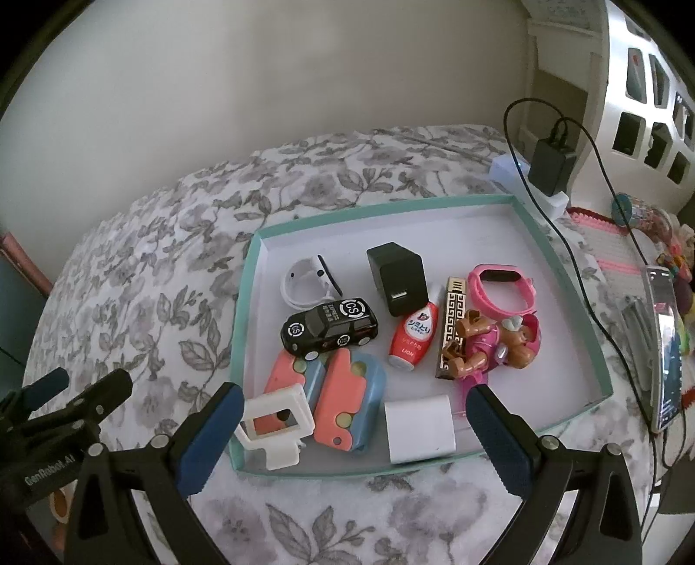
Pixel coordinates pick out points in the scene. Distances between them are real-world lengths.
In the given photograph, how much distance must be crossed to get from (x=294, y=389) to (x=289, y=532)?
118mm

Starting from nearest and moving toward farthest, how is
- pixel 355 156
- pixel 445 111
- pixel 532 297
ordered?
pixel 532 297
pixel 355 156
pixel 445 111

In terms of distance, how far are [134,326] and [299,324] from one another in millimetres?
266

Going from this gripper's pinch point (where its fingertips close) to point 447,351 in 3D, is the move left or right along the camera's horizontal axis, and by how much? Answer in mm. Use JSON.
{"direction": "right", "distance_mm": 62}

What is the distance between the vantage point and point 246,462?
0.570ft

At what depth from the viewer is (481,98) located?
37.6 cm

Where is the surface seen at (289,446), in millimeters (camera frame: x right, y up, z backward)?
(-39, -87, -148)

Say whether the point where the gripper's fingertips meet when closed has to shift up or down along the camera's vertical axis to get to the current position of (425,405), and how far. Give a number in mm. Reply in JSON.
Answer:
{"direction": "down", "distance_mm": 25}

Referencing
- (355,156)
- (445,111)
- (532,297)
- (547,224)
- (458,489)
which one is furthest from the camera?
(445,111)

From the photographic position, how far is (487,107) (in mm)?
392

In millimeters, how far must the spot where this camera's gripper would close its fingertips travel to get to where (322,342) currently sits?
61

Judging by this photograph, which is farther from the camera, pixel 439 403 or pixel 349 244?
pixel 349 244

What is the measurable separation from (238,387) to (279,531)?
0.141 meters

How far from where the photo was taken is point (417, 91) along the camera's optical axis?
0.387 metres

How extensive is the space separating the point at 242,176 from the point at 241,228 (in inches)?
6.28

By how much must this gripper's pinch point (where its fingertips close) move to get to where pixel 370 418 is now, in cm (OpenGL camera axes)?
(1.1, -3.8, -3.8)

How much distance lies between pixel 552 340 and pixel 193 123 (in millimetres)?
714

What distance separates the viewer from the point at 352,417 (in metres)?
0.165

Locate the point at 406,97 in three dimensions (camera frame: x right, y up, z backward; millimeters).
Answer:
(107, 412, -400)

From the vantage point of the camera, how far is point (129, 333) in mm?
264

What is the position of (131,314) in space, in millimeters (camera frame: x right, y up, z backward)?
(-309, -11, -281)

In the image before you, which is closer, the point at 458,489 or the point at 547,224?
the point at 458,489

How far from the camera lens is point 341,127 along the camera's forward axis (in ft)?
1.517

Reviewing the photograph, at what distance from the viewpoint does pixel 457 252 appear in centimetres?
24.4

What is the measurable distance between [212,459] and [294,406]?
7.6cm

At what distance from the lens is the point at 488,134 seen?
1.244ft

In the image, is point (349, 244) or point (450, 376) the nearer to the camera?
point (450, 376)
